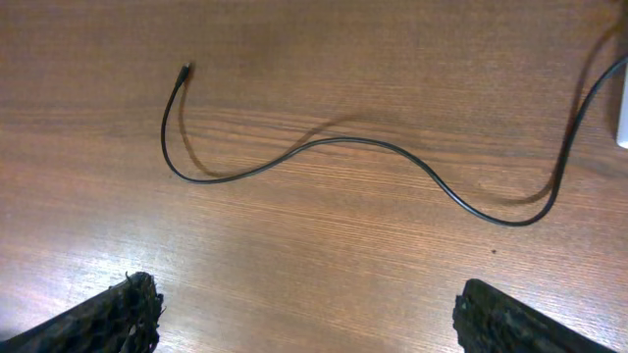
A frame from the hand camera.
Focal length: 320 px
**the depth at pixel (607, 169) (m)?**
0.265

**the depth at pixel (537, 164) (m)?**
0.279

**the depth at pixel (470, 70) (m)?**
0.296

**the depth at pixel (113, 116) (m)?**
0.408

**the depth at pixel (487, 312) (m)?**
0.081

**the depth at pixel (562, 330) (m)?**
0.063

